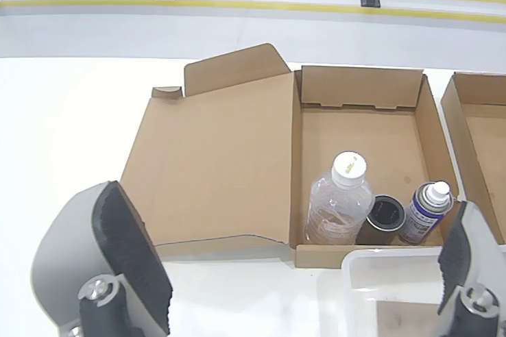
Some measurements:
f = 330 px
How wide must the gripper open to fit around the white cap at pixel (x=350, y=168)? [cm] 3.0 cm.
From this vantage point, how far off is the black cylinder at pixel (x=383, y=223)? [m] 0.412 m.
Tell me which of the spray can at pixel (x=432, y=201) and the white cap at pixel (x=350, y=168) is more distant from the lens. The spray can.
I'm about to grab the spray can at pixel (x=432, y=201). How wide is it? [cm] 4.0 cm.
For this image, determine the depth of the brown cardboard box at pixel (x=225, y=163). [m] 0.475 m.
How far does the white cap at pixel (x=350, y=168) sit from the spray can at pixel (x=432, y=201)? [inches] 5.2 in.
